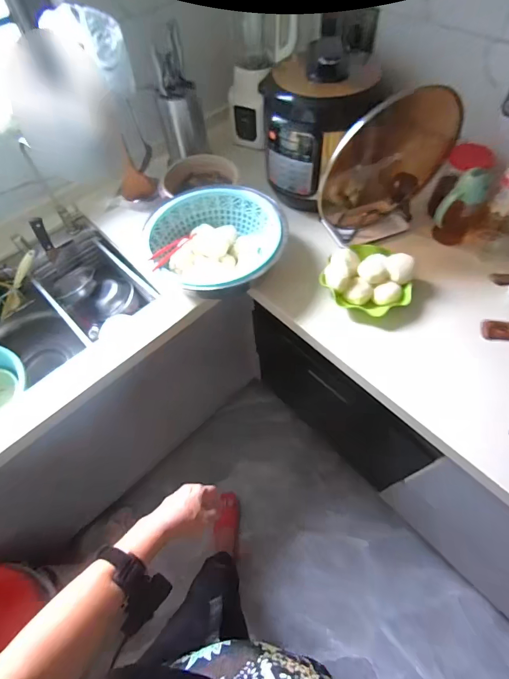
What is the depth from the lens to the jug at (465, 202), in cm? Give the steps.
Edges: (490, 172), (438, 242)
Physical size across the line of sight ≈ 21.3 cm
Size in pixels = √((490 − 438)² + (242 − 172)²) = 87 px
Focal length ≈ 350 px
Depth = focal length × physical size / size in pixels = 350 × 21.3 / 87 = 85.7 cm
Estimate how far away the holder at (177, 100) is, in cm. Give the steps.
Edges: (166, 21), (194, 155)
Physical size across the line of sight ≈ 38.9 cm
Size in pixels = √((194 − 166)² + (155 − 21)²) = 137 px
Depth = focal length × physical size / size in pixels = 350 × 38.9 / 137 = 99.4 cm
